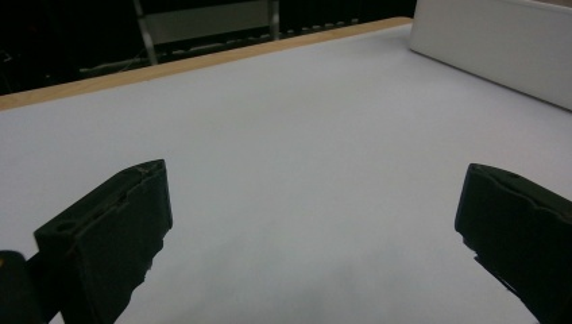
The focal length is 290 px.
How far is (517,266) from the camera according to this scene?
0.073 m

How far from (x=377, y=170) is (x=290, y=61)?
0.809 ft

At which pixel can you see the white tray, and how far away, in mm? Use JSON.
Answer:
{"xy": [498, 46], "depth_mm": 353}

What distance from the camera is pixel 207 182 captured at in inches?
9.21

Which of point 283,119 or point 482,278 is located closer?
point 482,278

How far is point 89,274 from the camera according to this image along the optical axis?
2.27 inches

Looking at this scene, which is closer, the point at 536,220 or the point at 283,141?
the point at 536,220

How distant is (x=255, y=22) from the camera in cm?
179.9

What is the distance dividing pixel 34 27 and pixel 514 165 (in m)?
1.877

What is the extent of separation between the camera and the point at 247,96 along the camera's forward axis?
0.344 m

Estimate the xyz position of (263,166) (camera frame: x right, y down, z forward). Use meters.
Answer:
(-0.019, 0.004, 0.249)

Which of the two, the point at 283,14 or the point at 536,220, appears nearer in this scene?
the point at 536,220

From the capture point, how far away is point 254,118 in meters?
0.308

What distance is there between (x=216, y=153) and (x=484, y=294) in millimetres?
217

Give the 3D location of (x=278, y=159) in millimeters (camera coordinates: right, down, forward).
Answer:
(-7, -2, 256)

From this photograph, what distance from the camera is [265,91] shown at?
35.4 centimetres

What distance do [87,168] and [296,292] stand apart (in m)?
0.202

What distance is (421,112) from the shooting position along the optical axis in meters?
0.318
